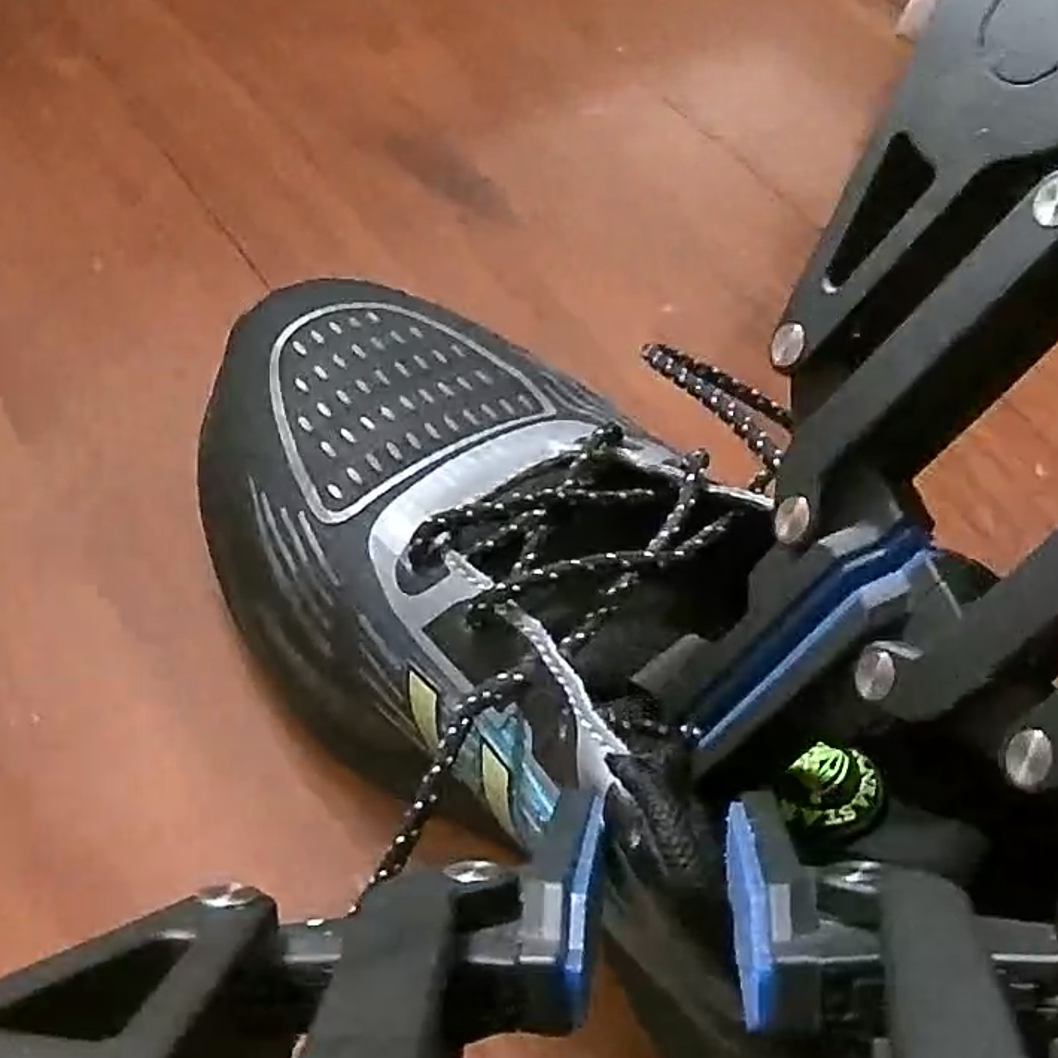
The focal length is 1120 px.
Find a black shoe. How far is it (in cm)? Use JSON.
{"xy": [364, 480], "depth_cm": 21.9}
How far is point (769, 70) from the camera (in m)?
0.45
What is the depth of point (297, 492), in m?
0.22
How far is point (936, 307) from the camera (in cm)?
15.9
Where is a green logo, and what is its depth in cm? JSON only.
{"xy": [832, 793], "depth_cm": 16.3}
